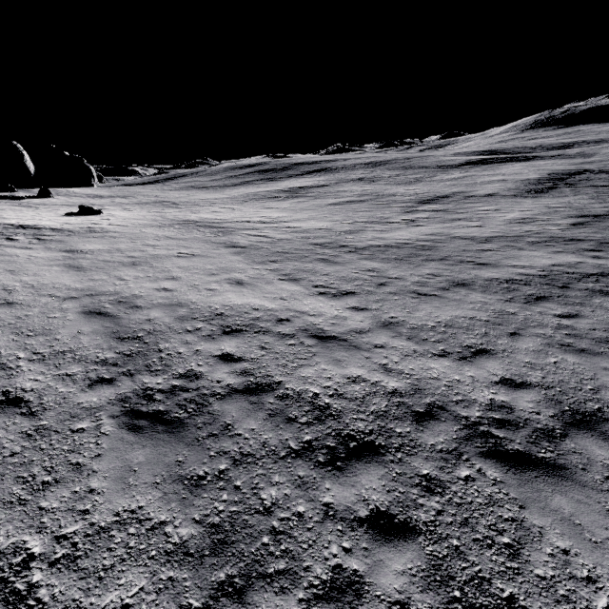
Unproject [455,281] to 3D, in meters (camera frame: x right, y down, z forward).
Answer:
(5.32, -0.82, 10.74)

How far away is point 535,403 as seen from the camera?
18.7ft

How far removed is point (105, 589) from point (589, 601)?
199 inches

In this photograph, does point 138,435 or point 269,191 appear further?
point 269,191

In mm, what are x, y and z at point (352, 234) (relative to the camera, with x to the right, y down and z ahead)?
(2715, -3951, 17203)

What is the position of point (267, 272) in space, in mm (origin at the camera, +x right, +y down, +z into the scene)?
(-1386, -1206, 11523)

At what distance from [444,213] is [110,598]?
23418mm

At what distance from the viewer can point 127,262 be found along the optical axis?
11.6m

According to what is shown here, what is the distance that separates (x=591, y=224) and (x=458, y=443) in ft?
59.8

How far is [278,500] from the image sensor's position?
4.02 metres

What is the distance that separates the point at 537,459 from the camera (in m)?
4.68

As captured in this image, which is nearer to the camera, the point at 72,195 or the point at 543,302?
the point at 543,302

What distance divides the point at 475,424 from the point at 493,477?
0.96 m

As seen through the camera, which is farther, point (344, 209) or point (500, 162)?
point (500, 162)

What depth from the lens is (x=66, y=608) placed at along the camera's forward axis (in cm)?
299

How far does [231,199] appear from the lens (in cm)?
3866

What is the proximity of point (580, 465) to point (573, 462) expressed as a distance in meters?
0.09

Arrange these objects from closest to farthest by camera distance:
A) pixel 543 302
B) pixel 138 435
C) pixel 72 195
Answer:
pixel 138 435
pixel 543 302
pixel 72 195

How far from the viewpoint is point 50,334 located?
684 cm

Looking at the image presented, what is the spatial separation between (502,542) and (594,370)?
16.0 ft

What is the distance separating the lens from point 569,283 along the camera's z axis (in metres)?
10.2

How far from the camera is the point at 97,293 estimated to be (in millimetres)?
8805

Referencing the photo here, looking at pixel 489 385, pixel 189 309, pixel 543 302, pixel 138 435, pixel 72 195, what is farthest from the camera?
pixel 72 195
